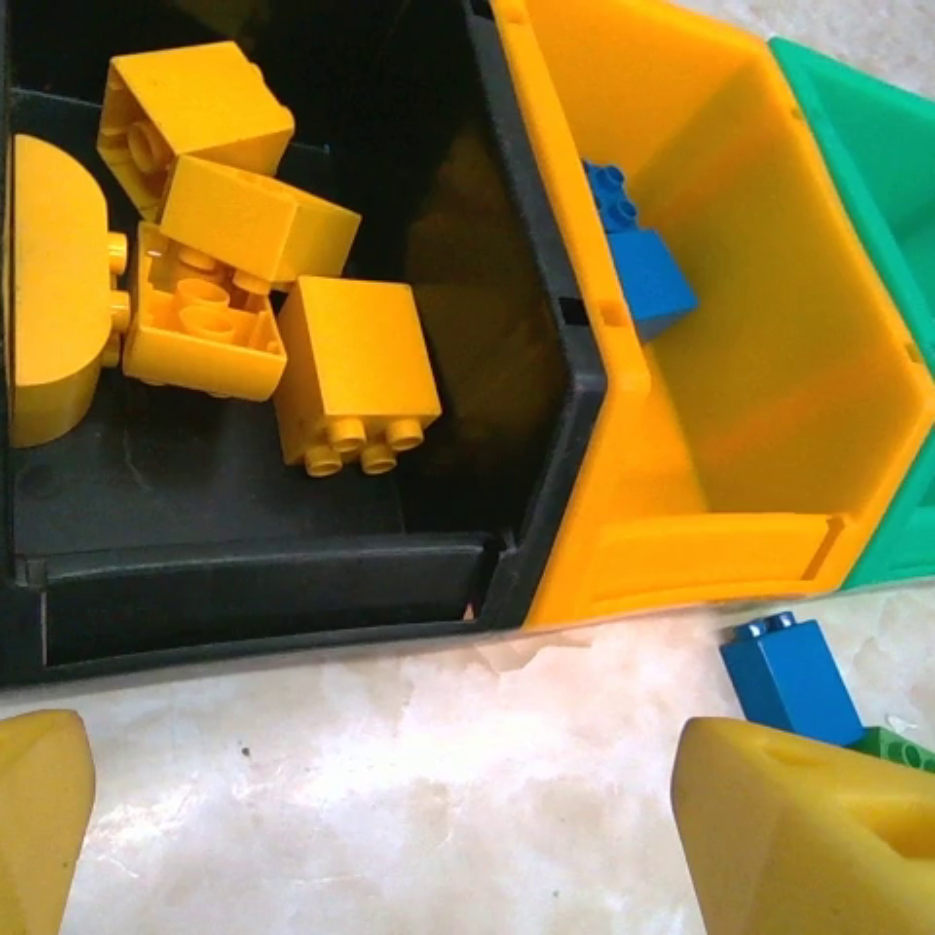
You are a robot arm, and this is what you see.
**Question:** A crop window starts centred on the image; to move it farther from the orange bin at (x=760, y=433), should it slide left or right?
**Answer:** left

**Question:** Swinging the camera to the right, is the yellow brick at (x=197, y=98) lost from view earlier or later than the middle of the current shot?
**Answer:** earlier

